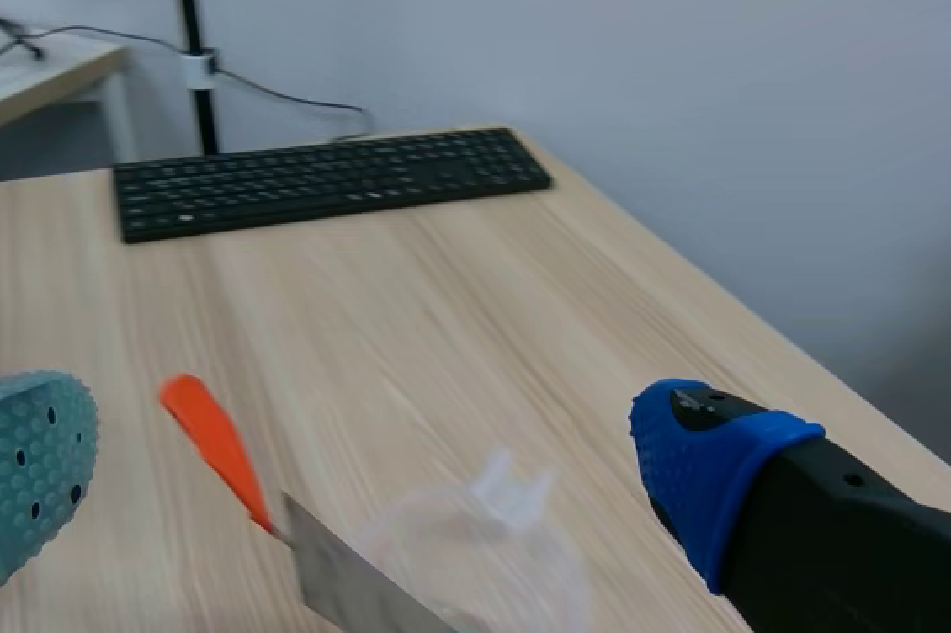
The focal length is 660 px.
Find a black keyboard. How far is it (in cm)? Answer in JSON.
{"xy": [268, 187], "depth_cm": 60.4}
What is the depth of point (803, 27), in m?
0.634
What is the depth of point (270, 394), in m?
0.435
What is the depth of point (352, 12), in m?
0.759
